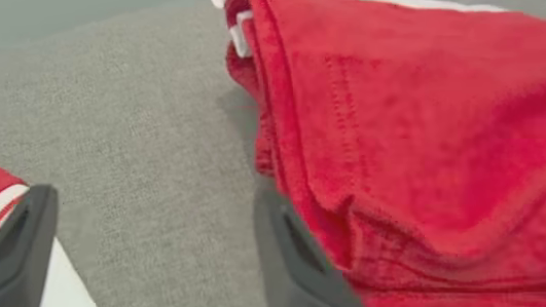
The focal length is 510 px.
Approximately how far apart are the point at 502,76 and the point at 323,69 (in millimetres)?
65

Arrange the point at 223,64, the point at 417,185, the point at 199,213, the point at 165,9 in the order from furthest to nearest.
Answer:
the point at 165,9
the point at 223,64
the point at 199,213
the point at 417,185

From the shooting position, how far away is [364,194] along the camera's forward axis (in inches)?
5.57

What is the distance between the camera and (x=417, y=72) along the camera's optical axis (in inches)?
6.98

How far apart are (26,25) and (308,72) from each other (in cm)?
56.3

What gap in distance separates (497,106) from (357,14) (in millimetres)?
57

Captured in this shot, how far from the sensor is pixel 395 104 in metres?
0.168

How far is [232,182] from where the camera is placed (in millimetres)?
204

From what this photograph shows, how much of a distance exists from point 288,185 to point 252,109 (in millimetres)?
87

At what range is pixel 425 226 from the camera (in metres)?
0.144

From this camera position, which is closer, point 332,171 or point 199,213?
point 332,171

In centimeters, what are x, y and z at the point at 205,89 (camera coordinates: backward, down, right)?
(-25.7, -3.3, -3.5)

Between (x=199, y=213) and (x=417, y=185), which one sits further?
(x=199, y=213)

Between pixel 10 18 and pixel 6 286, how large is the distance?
24.59 inches

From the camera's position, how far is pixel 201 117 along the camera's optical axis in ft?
0.781

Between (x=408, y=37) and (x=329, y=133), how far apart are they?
0.058m

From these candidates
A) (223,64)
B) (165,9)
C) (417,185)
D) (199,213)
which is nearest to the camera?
(417,185)

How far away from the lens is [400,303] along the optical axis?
145 mm

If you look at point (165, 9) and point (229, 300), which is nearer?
point (229, 300)

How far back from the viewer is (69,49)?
31.7 cm

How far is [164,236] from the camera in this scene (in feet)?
0.598

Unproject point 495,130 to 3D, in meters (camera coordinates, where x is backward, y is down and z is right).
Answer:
(-0.176, -0.007, 0.067)

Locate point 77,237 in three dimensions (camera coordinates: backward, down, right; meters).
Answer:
(-0.181, 0.032, -0.074)
